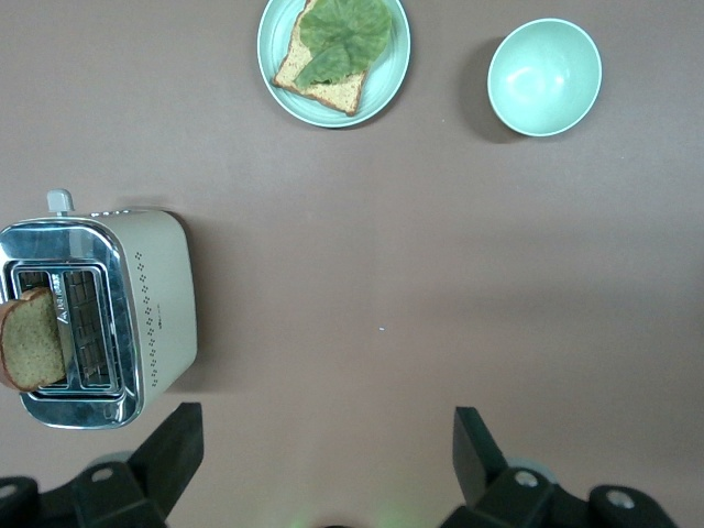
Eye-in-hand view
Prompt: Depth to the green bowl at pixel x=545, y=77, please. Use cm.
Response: 55.0 cm.

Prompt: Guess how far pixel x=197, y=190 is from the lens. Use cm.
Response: 61.6 cm.

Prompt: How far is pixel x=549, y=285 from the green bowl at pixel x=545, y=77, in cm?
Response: 28.3 cm.

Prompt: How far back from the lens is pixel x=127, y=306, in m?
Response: 0.470 m.

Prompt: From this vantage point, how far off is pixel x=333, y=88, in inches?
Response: 21.9 in.

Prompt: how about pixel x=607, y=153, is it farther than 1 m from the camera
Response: No.

